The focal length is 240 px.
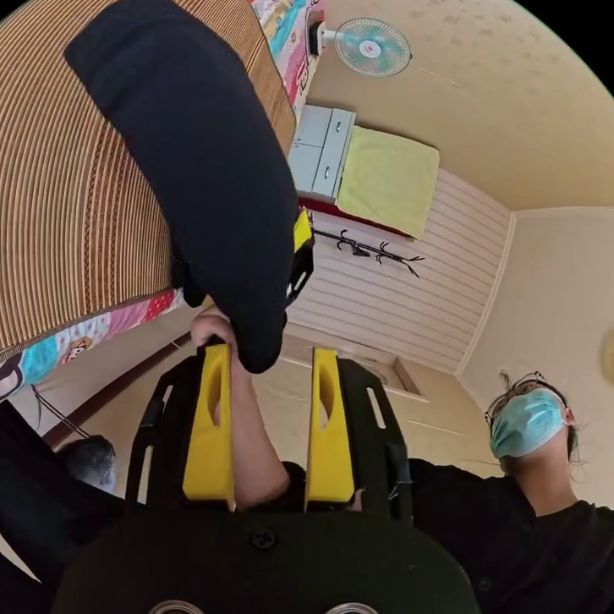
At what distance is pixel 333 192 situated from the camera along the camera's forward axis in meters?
2.347

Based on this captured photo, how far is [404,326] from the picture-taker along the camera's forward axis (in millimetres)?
3176

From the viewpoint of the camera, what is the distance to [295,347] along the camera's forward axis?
3.140 meters

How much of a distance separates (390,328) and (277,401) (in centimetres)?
206.4

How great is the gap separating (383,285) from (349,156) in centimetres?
159.6

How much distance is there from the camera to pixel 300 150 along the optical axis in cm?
223.6

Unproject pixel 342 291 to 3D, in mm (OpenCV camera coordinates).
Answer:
(455, -207, 3106)

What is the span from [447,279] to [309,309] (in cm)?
195.3

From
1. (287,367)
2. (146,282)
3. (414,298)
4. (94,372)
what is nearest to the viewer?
(146,282)

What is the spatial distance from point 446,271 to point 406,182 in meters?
1.283

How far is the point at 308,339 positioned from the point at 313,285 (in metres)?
0.867

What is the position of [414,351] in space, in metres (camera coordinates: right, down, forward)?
(1.580, 0.588, 3.261)

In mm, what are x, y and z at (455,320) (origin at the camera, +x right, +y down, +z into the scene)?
(2156, 118, 3131)

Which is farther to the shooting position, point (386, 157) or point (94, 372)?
point (386, 157)

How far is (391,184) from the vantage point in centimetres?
246.0

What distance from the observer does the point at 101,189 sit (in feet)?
0.916

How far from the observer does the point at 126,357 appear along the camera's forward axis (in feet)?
4.284

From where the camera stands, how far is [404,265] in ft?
9.702

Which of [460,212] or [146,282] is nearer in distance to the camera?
[146,282]

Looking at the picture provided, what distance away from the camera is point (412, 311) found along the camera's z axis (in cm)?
311.8

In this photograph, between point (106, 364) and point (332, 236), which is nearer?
point (106, 364)

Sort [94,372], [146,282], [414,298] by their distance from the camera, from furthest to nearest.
1. [414,298]
2. [94,372]
3. [146,282]

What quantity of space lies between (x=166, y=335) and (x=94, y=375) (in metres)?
0.810
